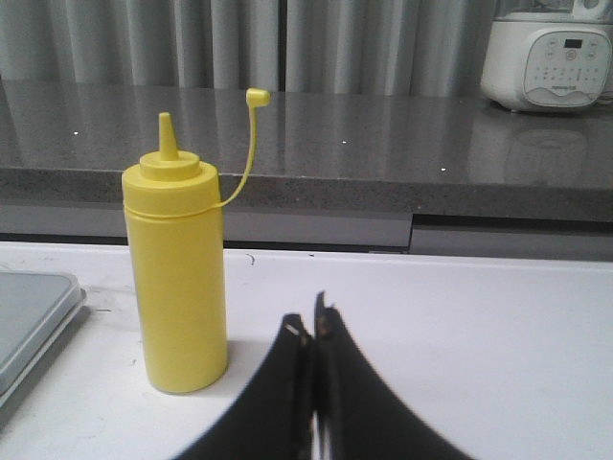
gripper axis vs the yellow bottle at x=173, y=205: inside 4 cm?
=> No.
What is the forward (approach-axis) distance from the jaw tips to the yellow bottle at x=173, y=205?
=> 17.7 cm.
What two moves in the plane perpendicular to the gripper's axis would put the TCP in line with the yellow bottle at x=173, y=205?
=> Left by 8.4 cm, down by 2.4 cm.
